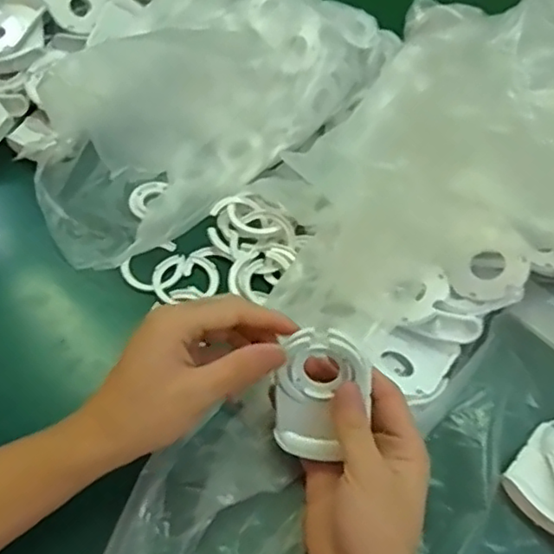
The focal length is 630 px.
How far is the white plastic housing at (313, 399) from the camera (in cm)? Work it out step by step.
Opposite edges: (322, 330), (322, 462)
True size ≈ 8.0 cm
Size in pixels = 462 - 330 = 132 px
Depth = focal length · true size / size in pixels = 630 · 8.0 / 132 = 38.2 cm
